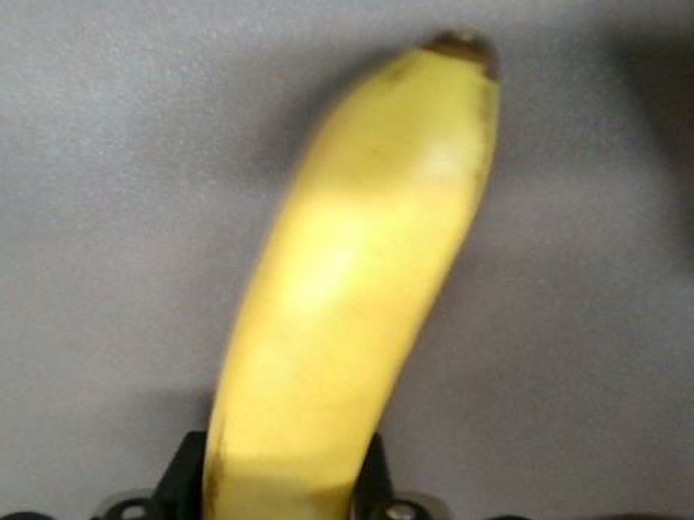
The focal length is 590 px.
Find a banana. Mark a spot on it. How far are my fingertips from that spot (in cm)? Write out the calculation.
Where the fingertips would meet: pixel (281, 486), depth: about 16.4 cm
Banana: pixel (375, 216), depth: about 10.7 cm
Ahead = object depth - fingertip depth = 10.7 - 16.4 = -5.7 cm
Right of the fingertips: about 2.1 cm
Down from the fingertips: about -7.1 cm
Distance = sqrt(ahead^2 + right^2 + down^2) = sqrt((-5.7)^2 + 2.1^2 + (-7.1)^2) = 9.3 cm
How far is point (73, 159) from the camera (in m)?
0.144
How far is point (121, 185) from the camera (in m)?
0.145
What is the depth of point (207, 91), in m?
0.138
